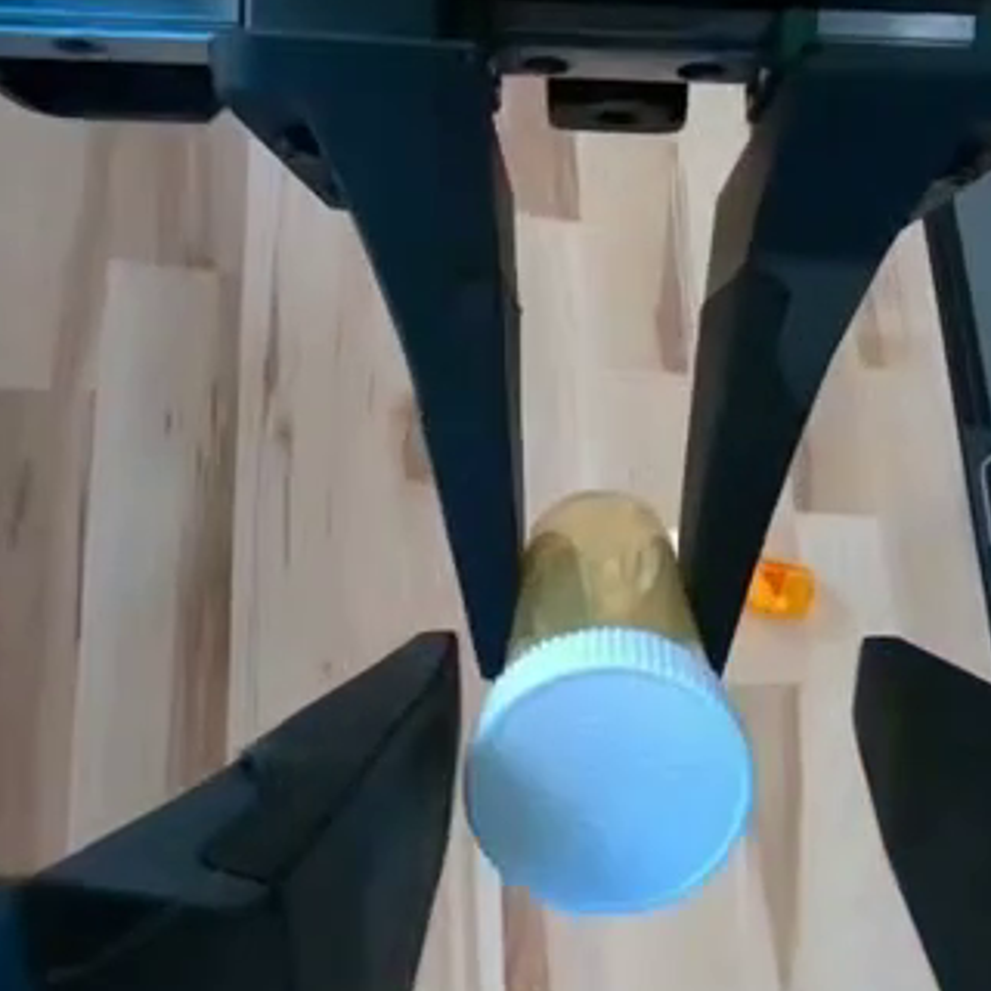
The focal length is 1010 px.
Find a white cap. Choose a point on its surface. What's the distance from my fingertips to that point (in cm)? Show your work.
Where the fingertips would meet: at (678, 685), depth: about 11.0 cm
White cap: at (611, 750), depth: about 9.1 cm
Forward = object depth - fingertip depth = 9.1 - 11.0 = -1.9 cm
Right of the fingertips: about -0.8 cm
Down from the fingertips: about 0.3 cm
Total distance = sqrt(forward^2 + right^2 + down^2) = sqrt((-1.9)^2 + (-0.8)^2 + 0.3^2) = 2.1 cm
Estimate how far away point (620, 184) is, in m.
0.43
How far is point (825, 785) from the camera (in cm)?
38.8
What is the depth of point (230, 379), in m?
0.34
